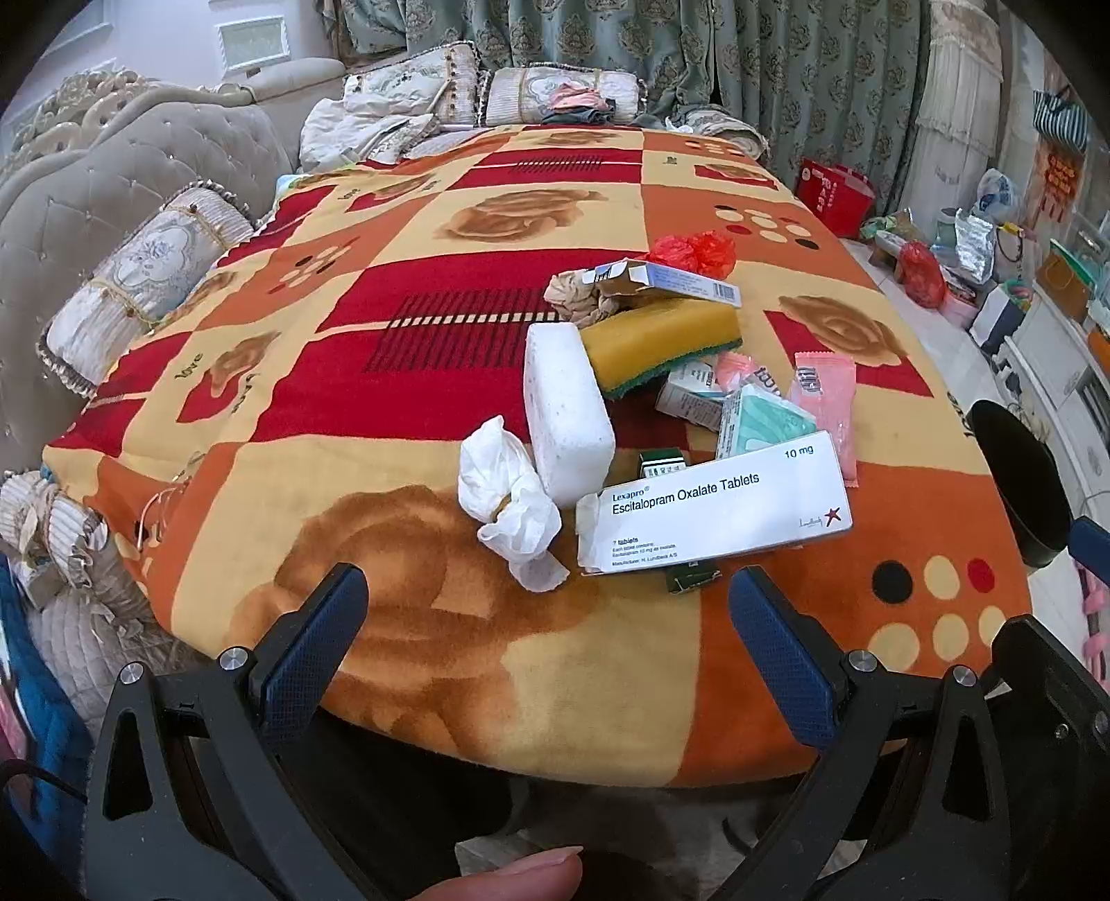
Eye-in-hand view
gripper aperture needed for the sponge seen at [564, 408]? (in inches) Digits only.
1.5
Between the sponge seen at [564, 408] and the blanket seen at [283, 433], what's closest to the camera?
sponge
what's the real distance the box seen at [776, 495] to the sponge seen at [564, 408]
(in inches) Digits only.
3.9
In this picture, how far from the camera is the box seen at [776, 495]? (in inches) Digits only.
6.1
